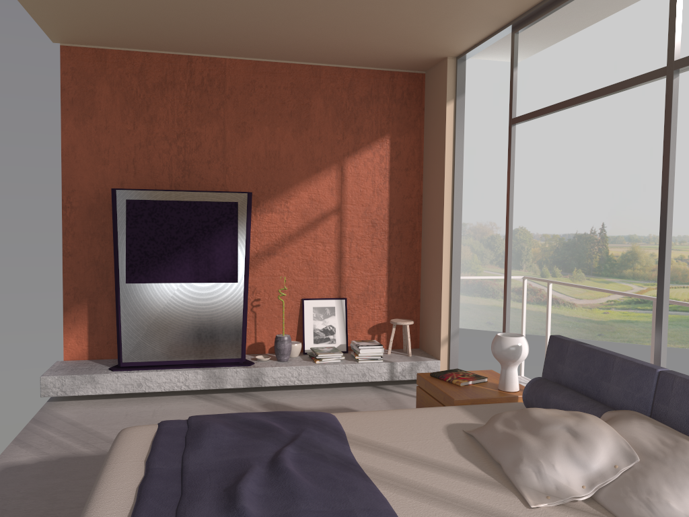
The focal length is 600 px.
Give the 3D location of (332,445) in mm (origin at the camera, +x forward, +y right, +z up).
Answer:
(2638, -55, -829)

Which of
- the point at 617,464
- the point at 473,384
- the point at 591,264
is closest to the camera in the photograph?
the point at 617,464

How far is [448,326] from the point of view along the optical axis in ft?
18.9

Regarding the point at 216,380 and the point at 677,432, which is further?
the point at 216,380

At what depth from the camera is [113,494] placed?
218 cm

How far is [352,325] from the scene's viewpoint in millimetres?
6149

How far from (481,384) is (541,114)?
78.3 inches

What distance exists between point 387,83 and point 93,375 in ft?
12.8

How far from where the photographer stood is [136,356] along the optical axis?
521cm

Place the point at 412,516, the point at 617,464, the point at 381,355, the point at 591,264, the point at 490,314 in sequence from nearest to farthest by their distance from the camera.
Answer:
the point at 412,516
the point at 617,464
the point at 381,355
the point at 591,264
the point at 490,314

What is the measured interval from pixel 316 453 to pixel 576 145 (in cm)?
2068

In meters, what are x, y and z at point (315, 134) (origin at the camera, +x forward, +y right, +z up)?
(5.95, -0.29, 1.24)

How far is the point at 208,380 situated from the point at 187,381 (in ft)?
0.59

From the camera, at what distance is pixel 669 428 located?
231 cm

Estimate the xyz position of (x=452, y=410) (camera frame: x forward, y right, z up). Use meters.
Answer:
(3.24, 0.59, -0.82)

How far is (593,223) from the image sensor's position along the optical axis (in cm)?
2075

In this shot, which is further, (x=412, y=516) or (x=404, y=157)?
(x=404, y=157)

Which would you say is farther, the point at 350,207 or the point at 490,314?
the point at 490,314

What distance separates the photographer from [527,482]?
2248 millimetres

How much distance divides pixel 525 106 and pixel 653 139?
4392 mm

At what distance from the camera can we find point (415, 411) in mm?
3206

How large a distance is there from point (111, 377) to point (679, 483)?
14.4 feet

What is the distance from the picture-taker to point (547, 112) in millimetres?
4226
